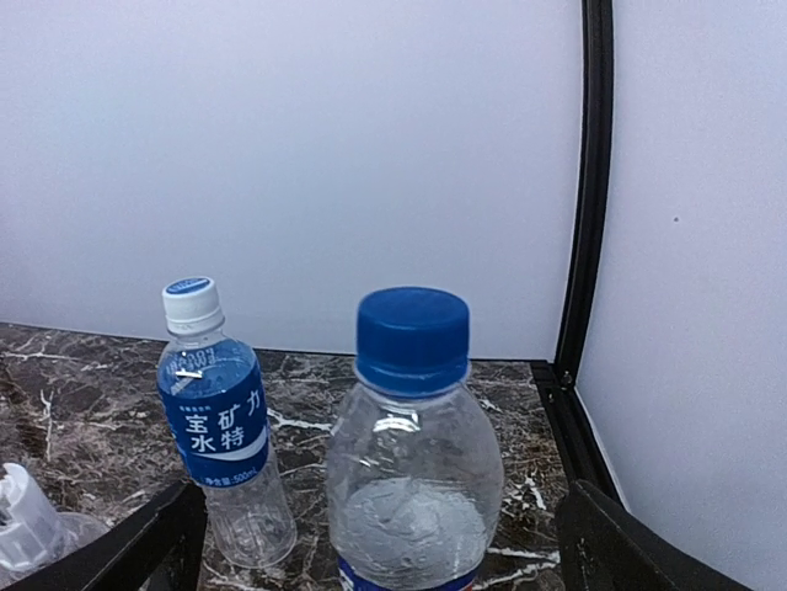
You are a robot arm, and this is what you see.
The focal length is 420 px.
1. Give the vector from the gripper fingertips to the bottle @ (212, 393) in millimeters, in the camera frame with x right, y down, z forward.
(-87, -2, 107)
